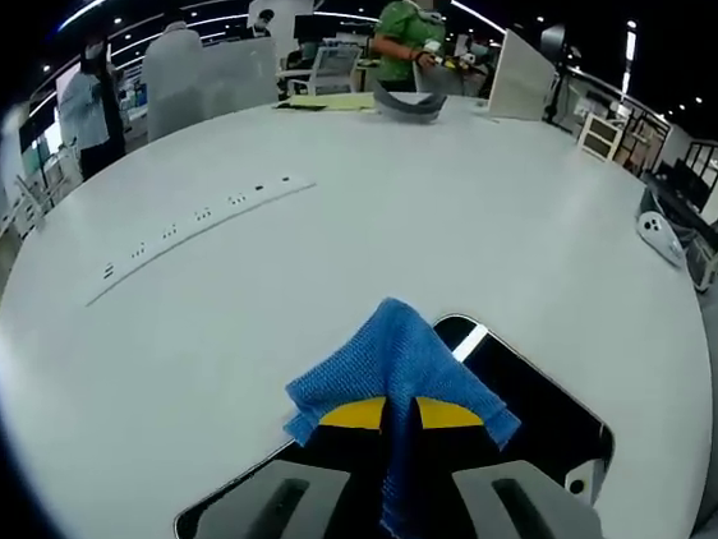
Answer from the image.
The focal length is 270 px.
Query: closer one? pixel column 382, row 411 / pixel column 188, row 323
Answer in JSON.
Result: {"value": "pixel column 382, row 411"}
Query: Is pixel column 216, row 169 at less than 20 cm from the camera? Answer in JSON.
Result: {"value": false}
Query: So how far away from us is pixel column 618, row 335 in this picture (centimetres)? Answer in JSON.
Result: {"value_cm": 15.3}
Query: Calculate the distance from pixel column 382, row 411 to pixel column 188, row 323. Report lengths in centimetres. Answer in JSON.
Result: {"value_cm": 14.7}
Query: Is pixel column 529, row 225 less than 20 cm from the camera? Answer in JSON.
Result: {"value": false}
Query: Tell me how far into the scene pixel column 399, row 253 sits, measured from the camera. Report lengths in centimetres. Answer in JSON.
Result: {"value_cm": 21.6}
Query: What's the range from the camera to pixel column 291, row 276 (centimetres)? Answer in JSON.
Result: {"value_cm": 19.5}
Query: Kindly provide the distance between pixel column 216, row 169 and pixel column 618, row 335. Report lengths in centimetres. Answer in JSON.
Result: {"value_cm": 52.7}
